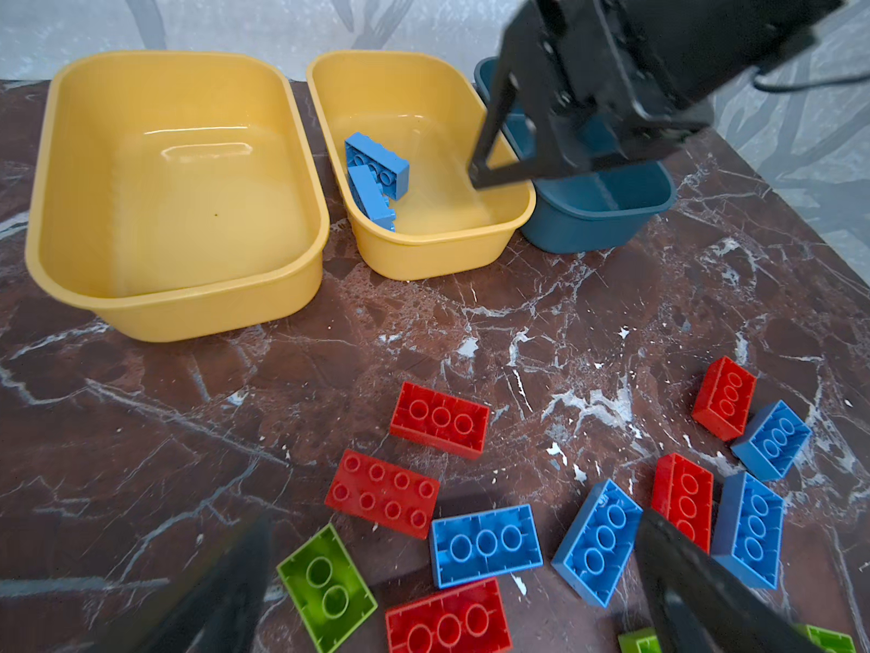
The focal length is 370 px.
A person stands across from the camera looking straight at it. To that person, is the green brick seen at (322, 579) on the left or right side of the blue brick seen at (590, 561)?
Right.
Starting above the blue brick seen at (590, 561), does the gripper need to move left in the image to reach the red lego seen at (380, 493)?
Yes.
Pushing the yellow tub seen at (177, 236) from its right side in the image, would it travel toward the edge or the middle of the photo?
The edge.
